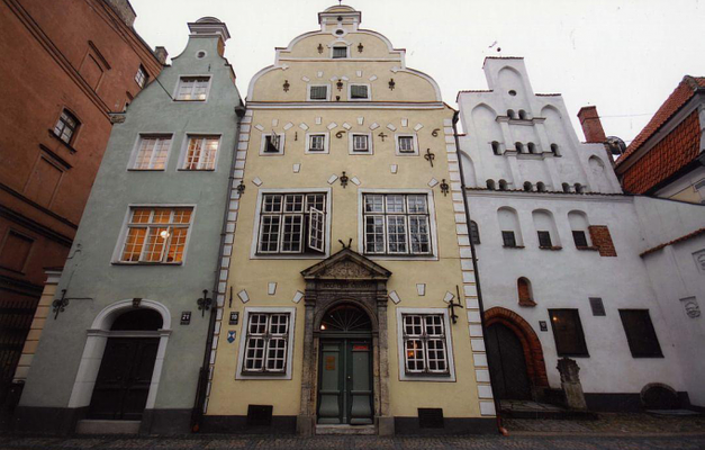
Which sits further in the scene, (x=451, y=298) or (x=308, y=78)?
(x=308, y=78)

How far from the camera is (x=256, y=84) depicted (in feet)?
44.5

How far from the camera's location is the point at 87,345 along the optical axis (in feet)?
31.0

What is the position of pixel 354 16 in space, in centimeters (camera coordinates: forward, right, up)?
(1519, 11, 1021)

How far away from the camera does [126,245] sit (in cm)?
1084

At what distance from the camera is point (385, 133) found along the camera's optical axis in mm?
12359

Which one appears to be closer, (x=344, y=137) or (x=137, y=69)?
(x=344, y=137)

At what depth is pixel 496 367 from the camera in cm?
1259

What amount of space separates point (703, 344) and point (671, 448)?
21.7 feet

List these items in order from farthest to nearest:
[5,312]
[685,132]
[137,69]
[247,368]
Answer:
1. [137,69]
2. [685,132]
3. [5,312]
4. [247,368]

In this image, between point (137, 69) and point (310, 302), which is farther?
point (137, 69)

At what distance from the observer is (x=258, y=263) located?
10.4 metres

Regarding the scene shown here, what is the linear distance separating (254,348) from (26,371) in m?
6.87

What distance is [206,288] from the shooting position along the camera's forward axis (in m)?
10.0

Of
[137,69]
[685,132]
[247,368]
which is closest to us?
[247,368]

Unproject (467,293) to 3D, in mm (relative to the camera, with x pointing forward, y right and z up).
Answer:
(9922, 3666, -2174)

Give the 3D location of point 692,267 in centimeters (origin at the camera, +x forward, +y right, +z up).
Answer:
(1201, 1314, -163)

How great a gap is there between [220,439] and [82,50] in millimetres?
22483

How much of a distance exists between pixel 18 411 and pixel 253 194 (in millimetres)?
9008

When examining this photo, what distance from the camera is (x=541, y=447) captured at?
7621mm

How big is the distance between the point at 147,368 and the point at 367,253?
7.72m

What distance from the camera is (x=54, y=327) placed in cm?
964

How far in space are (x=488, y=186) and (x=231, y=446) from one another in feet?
47.0
